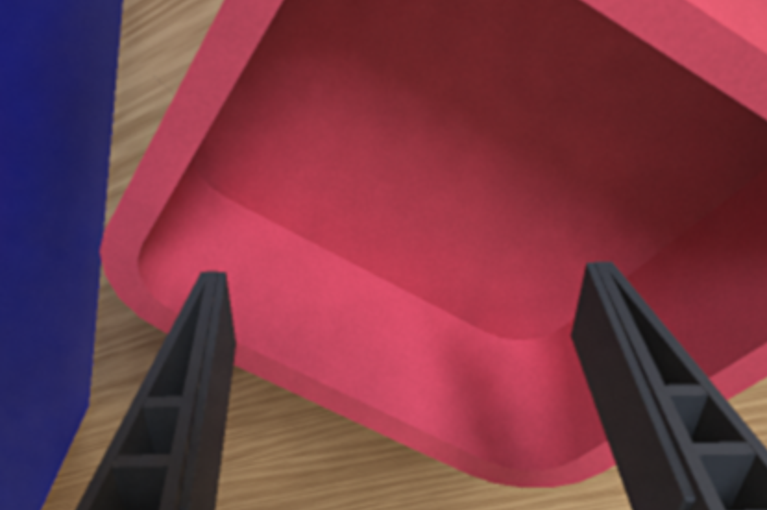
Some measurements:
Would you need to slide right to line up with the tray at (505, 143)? Yep
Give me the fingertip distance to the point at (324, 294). 4.0 cm
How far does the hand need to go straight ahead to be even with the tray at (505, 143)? 3.4 cm
